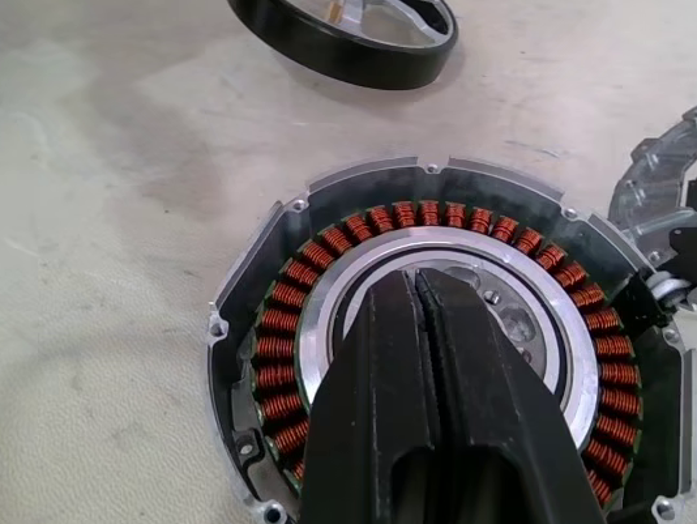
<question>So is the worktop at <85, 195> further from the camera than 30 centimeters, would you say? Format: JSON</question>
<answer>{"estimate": false}</answer>
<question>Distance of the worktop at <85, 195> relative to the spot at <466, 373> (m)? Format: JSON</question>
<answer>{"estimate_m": 0.129}</answer>
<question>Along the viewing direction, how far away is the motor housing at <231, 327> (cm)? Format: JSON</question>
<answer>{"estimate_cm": 12.3}</answer>
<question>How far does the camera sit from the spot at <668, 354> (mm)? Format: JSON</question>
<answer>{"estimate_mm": 112}</answer>
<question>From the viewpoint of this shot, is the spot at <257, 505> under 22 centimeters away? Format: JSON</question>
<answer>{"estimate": true}</answer>
